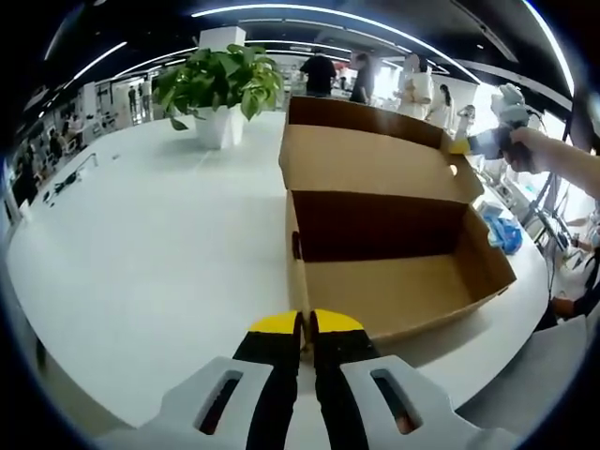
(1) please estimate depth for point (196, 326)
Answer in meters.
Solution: The camera is 0.164 m from point (196, 326).
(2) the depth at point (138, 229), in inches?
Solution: I'd say 9.5 in.
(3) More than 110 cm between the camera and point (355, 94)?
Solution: yes
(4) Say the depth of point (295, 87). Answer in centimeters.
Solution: Roughly 244.1 cm from the viewpoint.
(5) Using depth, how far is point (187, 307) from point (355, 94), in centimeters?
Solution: Close to 301.4 cm.
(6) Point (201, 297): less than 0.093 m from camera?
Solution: no
